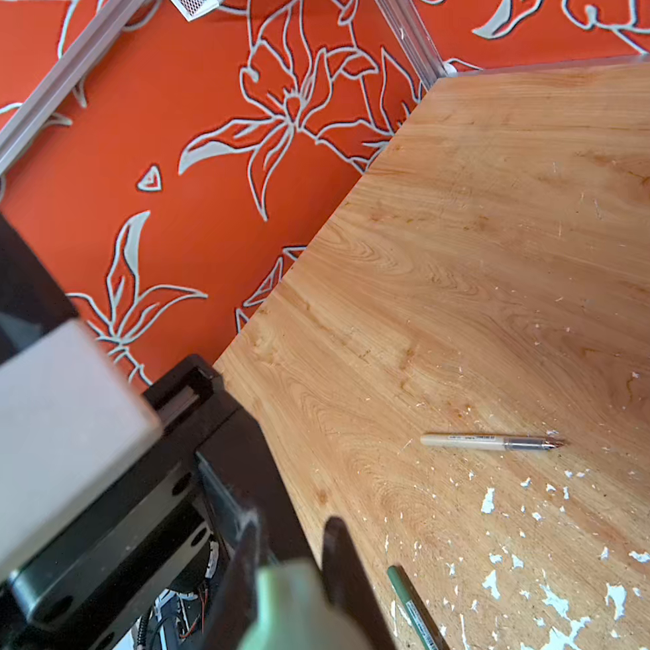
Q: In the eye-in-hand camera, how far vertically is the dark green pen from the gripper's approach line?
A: down: 28.5cm
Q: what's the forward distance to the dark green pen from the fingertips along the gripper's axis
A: 14.5cm
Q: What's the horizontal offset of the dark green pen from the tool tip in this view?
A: right: 9.6cm
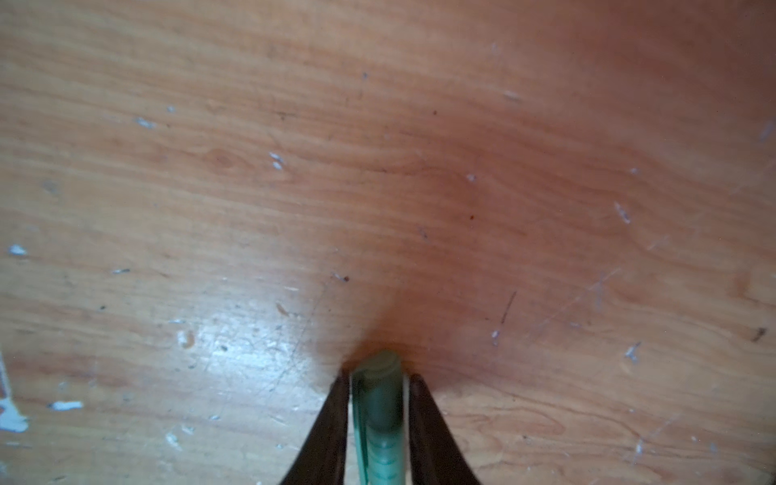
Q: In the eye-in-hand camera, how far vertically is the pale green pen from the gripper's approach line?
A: up: 0.9cm
